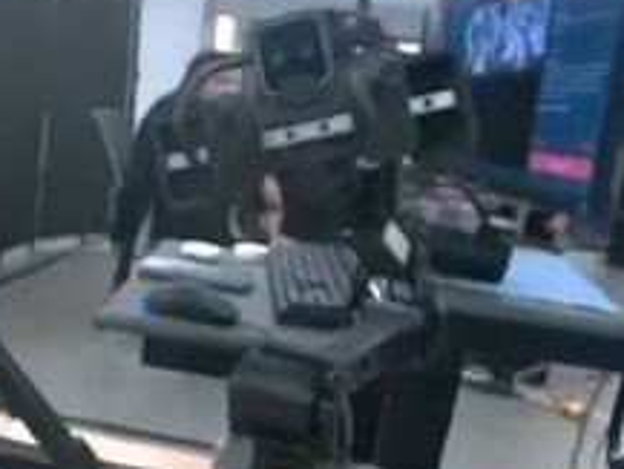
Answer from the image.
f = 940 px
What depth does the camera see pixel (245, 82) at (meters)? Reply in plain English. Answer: Around 0.57 m.
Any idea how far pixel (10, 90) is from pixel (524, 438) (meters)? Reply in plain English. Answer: About 2.83 m apart.
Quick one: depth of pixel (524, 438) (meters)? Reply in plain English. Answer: It's roughly 3.80 m from the lens.
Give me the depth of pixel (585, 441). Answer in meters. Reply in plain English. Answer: 3.73 m, roughly.
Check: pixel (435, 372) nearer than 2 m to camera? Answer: yes
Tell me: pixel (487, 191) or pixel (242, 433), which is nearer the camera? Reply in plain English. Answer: Pixel (242, 433), it seems.
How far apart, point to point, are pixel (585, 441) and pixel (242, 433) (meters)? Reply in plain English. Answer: Estimated: 3.27 m.
